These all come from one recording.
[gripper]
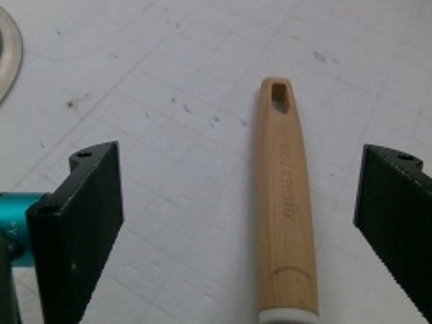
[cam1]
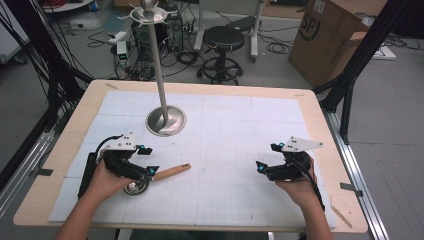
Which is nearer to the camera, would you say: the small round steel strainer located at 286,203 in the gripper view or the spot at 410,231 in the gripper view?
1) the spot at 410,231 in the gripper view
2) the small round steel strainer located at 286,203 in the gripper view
1)
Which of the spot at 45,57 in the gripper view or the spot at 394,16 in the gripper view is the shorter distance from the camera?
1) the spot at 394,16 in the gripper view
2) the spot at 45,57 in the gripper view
2)
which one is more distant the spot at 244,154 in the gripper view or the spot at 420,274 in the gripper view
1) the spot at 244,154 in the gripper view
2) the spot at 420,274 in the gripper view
1)
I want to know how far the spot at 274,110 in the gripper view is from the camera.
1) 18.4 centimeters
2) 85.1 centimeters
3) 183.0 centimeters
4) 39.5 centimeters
1)
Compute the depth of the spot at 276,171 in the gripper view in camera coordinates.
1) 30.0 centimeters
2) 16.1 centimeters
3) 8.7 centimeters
2)
